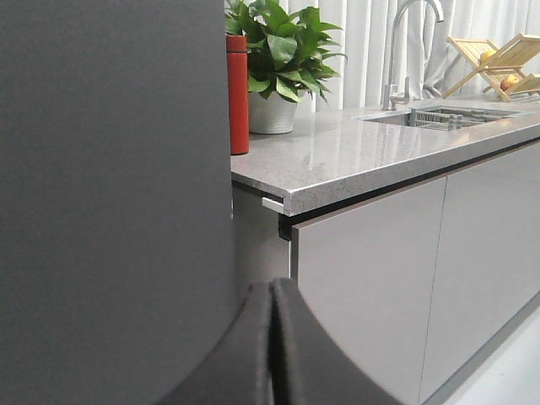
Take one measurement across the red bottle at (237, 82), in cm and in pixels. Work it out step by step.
Physical size ≈ 23.6 cm
Edge pixels: (236, 35), (239, 153)
Apparent size = sqrt((239 - 236)^2 + (153 - 35)^2) = 118 px
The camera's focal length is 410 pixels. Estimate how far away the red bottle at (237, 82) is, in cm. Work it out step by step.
Distance = focal length * physical size / apparent size = 410 * 23.6 / 118 = 82.0 cm
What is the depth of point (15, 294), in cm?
39.7
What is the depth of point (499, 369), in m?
1.483
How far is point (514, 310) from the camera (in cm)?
158.0
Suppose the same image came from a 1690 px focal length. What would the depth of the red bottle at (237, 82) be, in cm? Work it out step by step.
Distance = focal length * physical size / apparent size = 1690 * 23.6 / 118 = 338.0 cm
